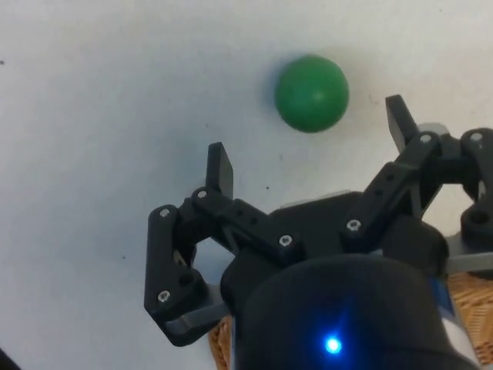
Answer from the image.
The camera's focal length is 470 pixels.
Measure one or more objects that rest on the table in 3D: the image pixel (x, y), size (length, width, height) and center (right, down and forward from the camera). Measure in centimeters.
- green ball: [312, 95], [3.7, 3.7, 4.1], [3.7, -5.7, 27.0] cm

